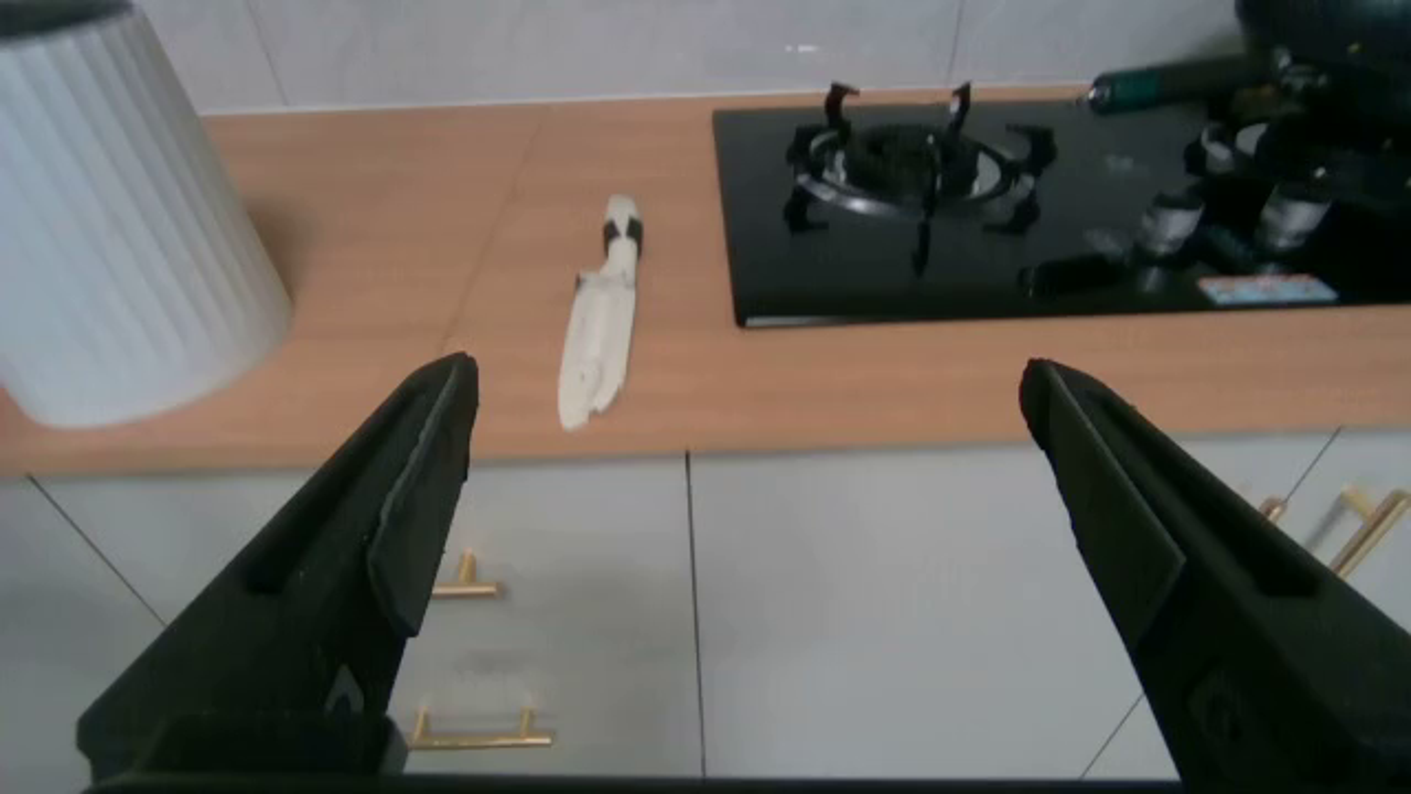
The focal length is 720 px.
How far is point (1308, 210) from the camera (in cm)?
52.8
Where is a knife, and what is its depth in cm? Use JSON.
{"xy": [600, 336], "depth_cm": 44.2}
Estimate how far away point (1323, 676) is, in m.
0.065
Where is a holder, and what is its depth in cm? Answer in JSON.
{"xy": [122, 221], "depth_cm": 36.9}
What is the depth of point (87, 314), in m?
0.378
